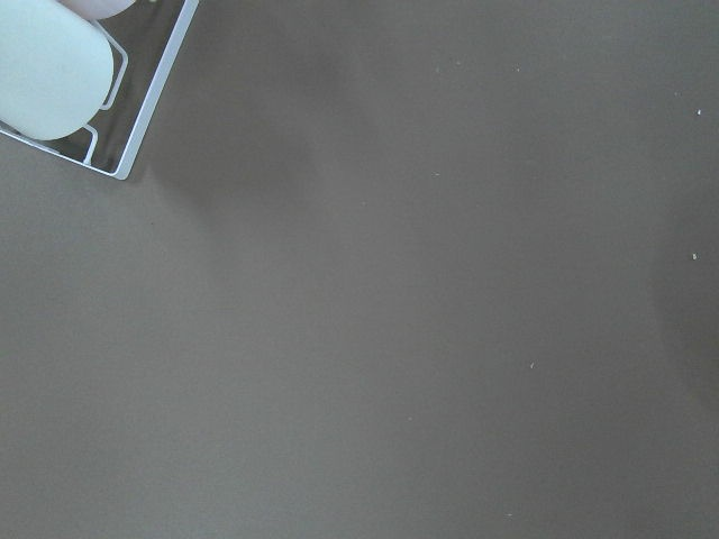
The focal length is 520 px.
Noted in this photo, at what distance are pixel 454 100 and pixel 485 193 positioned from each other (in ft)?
0.228

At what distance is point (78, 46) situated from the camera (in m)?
0.283

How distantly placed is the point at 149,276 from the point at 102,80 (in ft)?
0.456

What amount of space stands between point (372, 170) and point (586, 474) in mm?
252

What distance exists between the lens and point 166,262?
37.7 centimetres

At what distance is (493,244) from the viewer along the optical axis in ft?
1.179

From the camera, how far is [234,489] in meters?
0.365

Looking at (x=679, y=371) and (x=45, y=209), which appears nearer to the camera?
(x=679, y=371)

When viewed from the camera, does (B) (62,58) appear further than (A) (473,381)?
No

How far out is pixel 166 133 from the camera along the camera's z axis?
0.382 m

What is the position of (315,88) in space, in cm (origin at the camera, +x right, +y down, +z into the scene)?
(-3.2, -13.2, 37.5)

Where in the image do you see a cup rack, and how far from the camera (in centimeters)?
[124,157], 37.7 centimeters

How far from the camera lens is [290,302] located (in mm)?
369

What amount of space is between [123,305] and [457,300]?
23.9 centimetres

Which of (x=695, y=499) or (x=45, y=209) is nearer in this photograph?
(x=695, y=499)

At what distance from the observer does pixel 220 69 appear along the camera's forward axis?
38.1cm

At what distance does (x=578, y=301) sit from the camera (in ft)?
1.159

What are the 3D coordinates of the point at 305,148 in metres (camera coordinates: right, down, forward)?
(-0.039, -0.088, 0.373)
